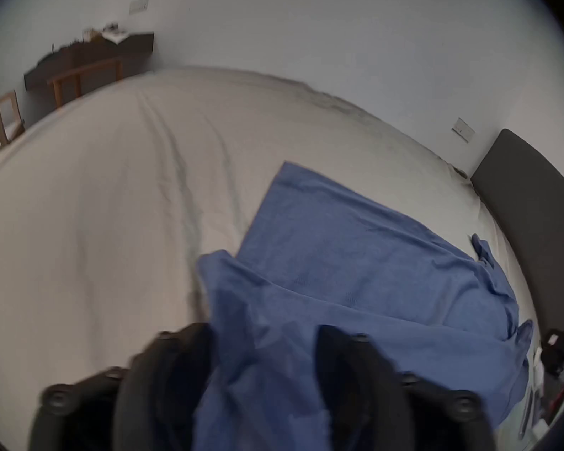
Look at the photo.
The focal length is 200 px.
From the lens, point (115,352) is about 92 mm away.
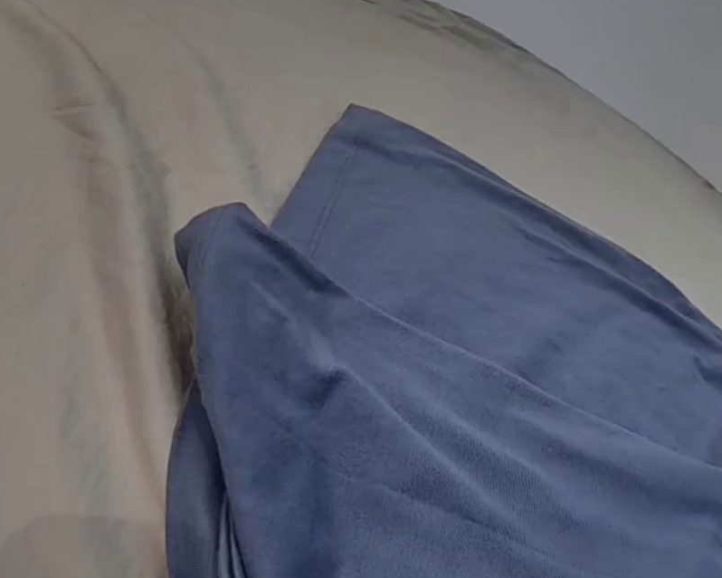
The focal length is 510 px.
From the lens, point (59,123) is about 217 mm away.
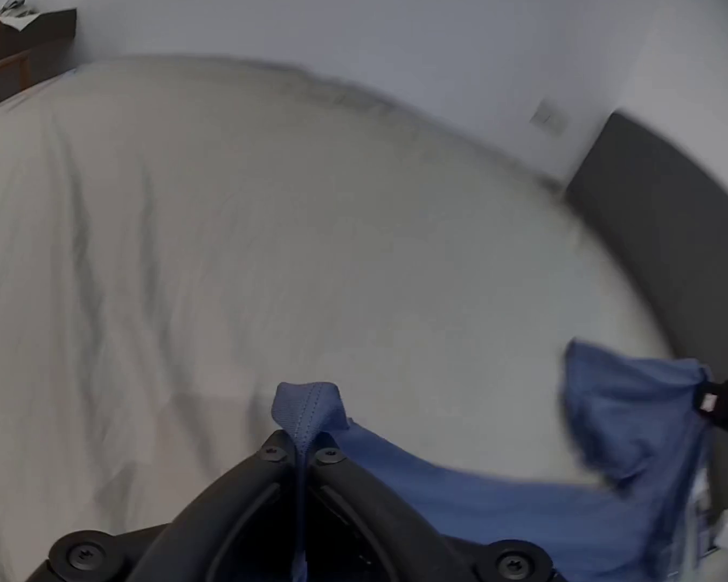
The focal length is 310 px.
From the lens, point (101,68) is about 526 mm away.
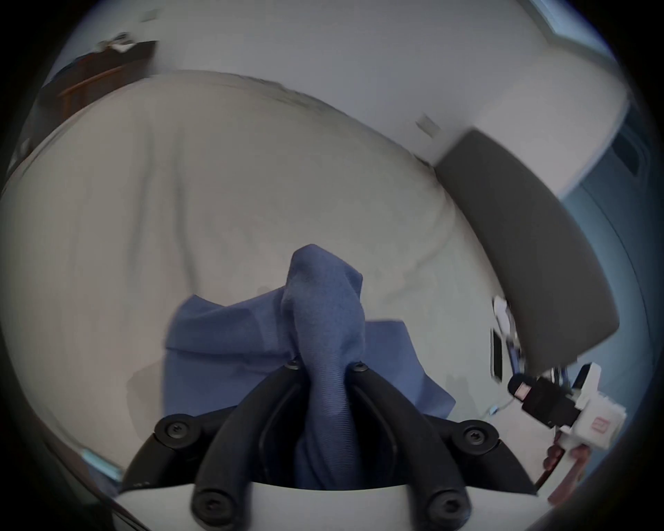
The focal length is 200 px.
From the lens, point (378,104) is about 944 mm away.
